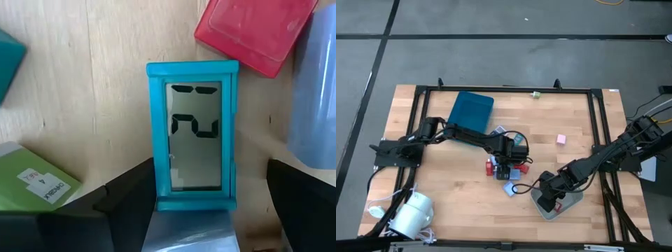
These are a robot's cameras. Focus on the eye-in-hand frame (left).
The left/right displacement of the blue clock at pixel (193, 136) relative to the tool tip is 0.01 meters to the left.
